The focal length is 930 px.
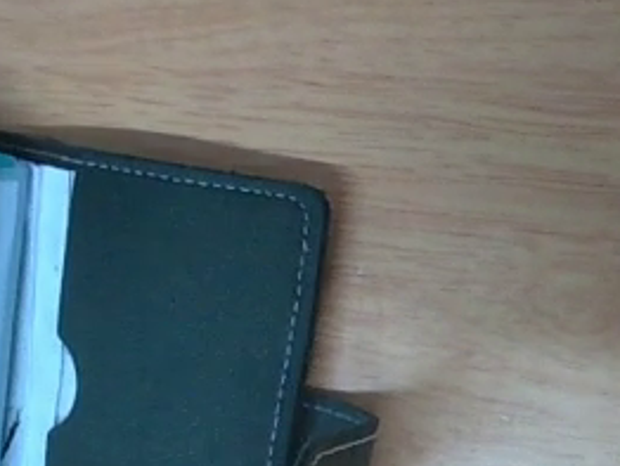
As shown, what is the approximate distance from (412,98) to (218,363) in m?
0.065

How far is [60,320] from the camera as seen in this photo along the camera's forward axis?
8.02 inches

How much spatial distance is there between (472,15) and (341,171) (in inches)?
1.50

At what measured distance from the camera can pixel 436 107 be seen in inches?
6.93

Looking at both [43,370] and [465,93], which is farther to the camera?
[43,370]

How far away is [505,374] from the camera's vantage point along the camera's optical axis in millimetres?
173

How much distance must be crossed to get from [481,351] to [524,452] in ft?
0.066

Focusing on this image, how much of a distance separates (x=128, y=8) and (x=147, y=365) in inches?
3.05

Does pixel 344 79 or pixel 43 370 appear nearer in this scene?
pixel 344 79

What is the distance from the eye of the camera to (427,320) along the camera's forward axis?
0.178 meters

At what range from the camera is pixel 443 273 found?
177 mm

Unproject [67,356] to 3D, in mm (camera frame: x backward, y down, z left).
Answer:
(-203, 27, 54)

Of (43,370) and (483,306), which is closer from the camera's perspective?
(483,306)

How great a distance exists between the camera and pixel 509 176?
0.171m

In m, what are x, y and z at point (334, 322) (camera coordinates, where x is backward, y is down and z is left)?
(-0.186, 0.018, -0.005)

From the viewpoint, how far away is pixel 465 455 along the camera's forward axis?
0.579 feet

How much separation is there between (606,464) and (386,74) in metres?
0.082

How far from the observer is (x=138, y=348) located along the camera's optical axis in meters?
0.196

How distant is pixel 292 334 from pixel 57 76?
8.3cm

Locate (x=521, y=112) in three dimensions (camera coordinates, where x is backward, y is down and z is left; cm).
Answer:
(-17.0, -2.2, -3.8)

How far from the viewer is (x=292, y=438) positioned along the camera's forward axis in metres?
0.183
